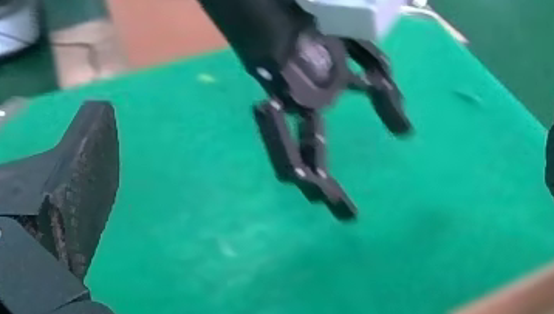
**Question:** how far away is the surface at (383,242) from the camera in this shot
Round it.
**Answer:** 0.61 m

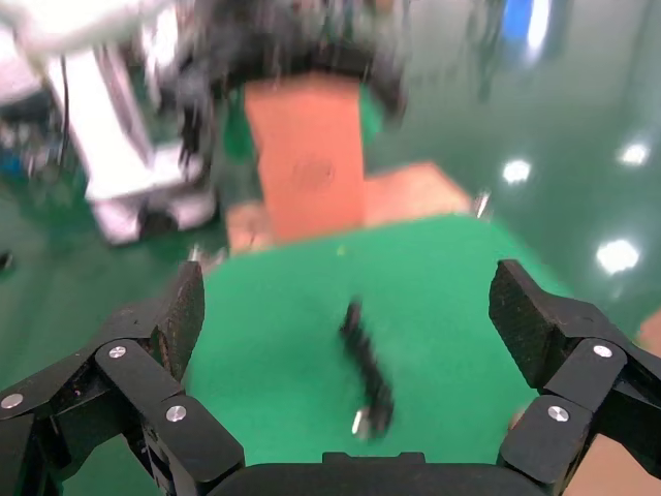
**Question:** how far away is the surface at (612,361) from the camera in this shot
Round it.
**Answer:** 0.10 m

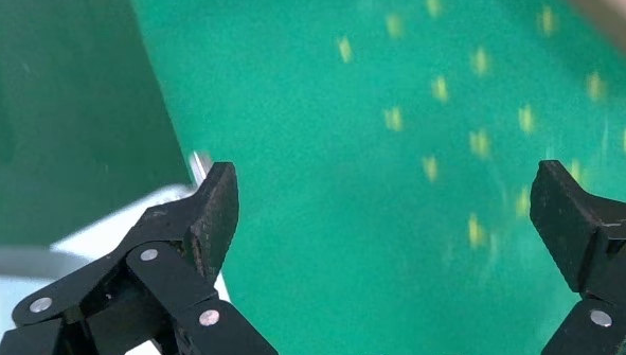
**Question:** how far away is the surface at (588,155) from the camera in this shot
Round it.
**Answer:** 0.35 m

